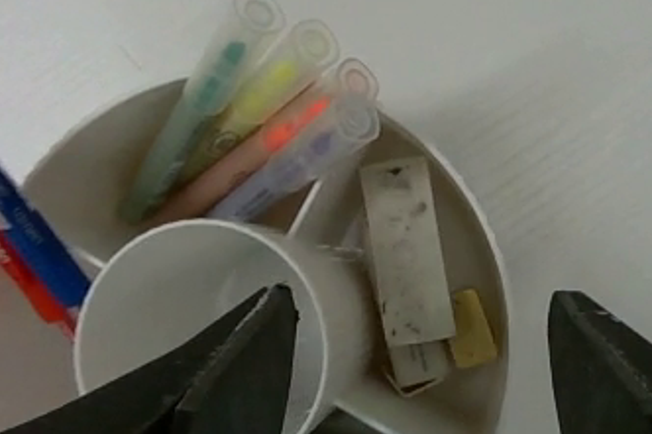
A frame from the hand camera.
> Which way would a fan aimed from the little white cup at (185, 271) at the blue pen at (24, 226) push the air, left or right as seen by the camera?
Left
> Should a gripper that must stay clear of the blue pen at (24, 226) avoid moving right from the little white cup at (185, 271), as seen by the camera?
No
